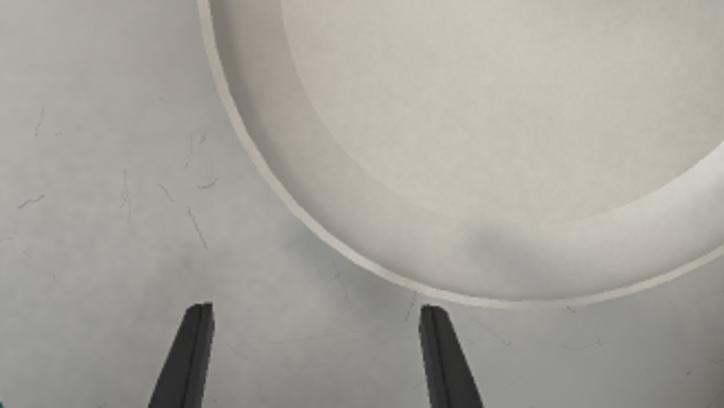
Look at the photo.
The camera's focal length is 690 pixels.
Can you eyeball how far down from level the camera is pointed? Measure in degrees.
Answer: about 67 deg
